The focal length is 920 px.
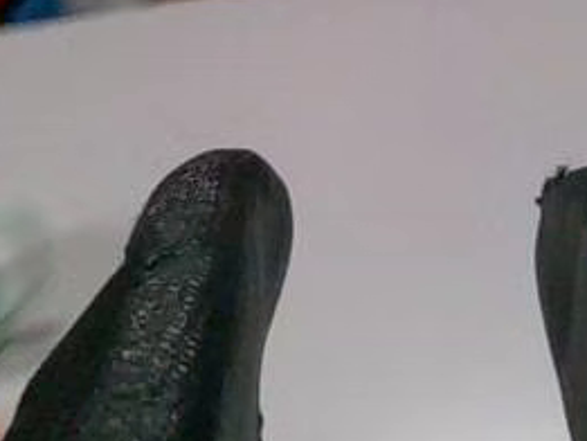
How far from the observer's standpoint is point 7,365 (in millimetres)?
421

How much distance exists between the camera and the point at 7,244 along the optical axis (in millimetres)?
495

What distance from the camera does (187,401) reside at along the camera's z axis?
0.063m

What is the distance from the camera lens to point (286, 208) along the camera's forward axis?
0.101 m

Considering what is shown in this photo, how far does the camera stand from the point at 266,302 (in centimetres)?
8.5

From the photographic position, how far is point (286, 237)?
101 mm

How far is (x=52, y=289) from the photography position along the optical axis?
0.456 m

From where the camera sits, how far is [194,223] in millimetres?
79
